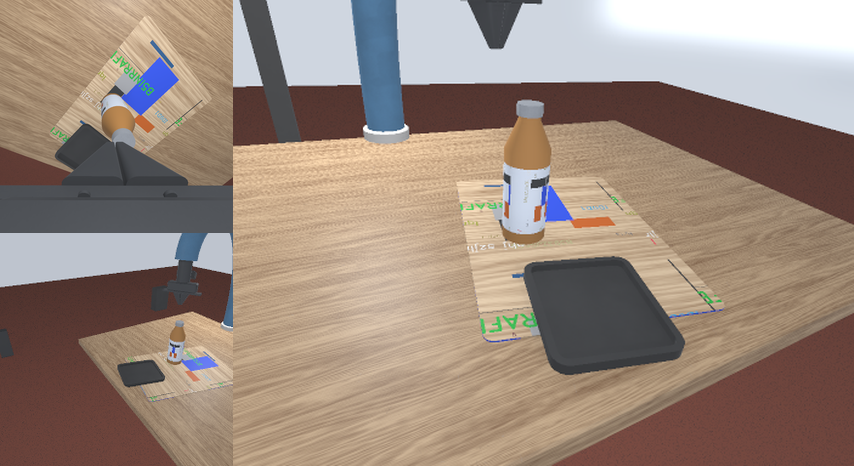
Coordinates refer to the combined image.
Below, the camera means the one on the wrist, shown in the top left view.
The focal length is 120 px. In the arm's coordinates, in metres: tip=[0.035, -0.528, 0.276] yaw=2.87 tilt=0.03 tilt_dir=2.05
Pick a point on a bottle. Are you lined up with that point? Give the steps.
Bottle: pixel (117, 120)
Going straight down, the gripper lands at: (104, 90)
Error right in the image ≈ 0.014 m
Error up in the image ≈ -0.016 m
Image right, in the arm's axes = (cos(yaw), sin(yaw)) = (cos(2.87), sin(2.87)) = (-0.963, 0.268)
Image up, in the arm's axes = (-sin(yaw), cos(yaw)) = (-0.268, -0.963)
Move = error right × image right + error up × image up = 0.014 × (-0.963, 0.268) + (-0.016) × (-0.268, -0.963) = (-0.009, 0.019) m
New position = tip + move = (0.035, -0.528) + (-0.009, 0.019) = (0.026, -0.509) m
Distance to move = √((-0.009)² + 0.019²) = 0.021 m
Lined up (within 0.02 m)? 0.021 ≥ 0.02, so no
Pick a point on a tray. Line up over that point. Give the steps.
Tray: pixel (80, 146)
Going straight down, the gripper lands at: (104, 90)
Error right in the image ≈ -0.069 m
Error up in the image ≈ -0.163 m
Image right, in the arm's axes = (cos(yaw), sin(yaw)) = (cos(2.87), sin(2.87)) = (-0.963, 0.268)
Image up, in the arm's axes = (-sin(yaw), cos(yaw)) = (-0.268, -0.963)
Move = error right × image right + error up × image up = -0.069 × (-0.963, 0.268) + (-0.163) × (-0.268, -0.963) = (0.110, 0.138) m
New position = tip + move = (0.035, -0.528) + (0.110, 0.138) = (0.145, -0.390) m
Distance to move = √(0.110² + 0.138²) = 0.176 m
Lined up before the move (within 0.02 m)? 0.176 ≥ 0.02, so no
